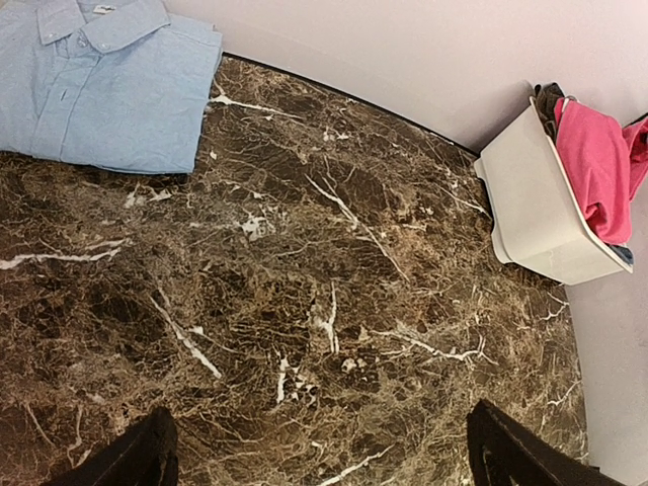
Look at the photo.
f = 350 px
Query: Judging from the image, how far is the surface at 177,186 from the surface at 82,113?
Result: 114 millimeters
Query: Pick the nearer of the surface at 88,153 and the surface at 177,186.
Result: the surface at 88,153
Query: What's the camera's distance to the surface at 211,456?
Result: 226 millimeters
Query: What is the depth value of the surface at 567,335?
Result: 570 millimeters
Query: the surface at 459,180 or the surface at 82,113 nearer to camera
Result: the surface at 82,113
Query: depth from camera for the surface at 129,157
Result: 259 millimeters
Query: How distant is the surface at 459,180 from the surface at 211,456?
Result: 532 millimeters
